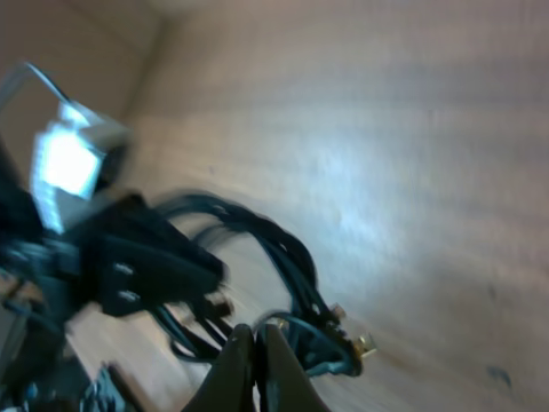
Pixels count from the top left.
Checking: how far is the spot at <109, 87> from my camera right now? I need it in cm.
about 90.2 centimetres
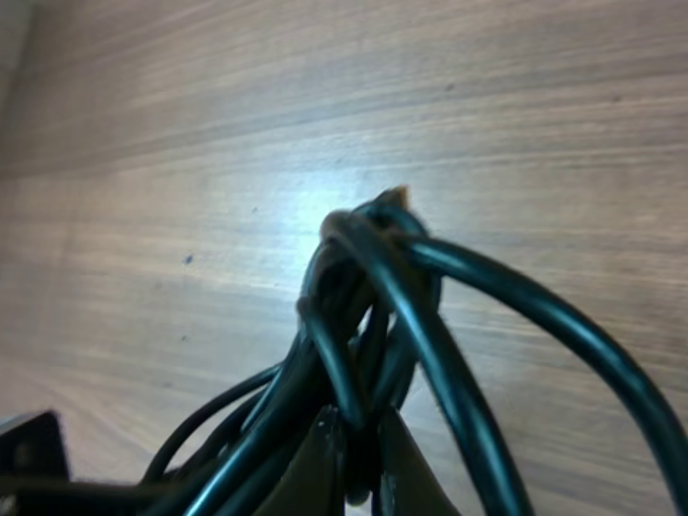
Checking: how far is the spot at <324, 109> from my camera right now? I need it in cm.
about 37.1 centimetres
